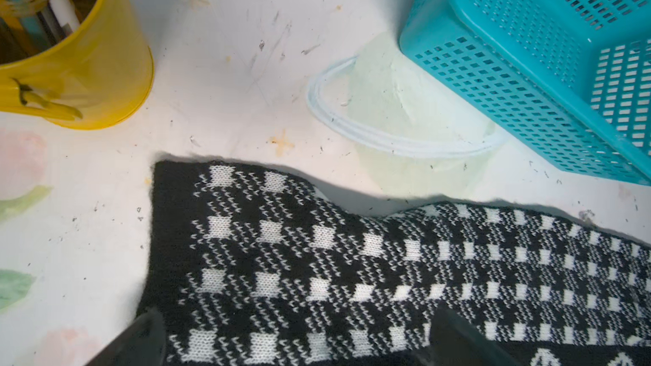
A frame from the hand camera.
How far ahead along the tool axis is the yellow cup from the TCP (metres)? Leave out the unit. Answer: 0.081
If you want to line up with the yellow cup, is it a left or a right move? Answer: left
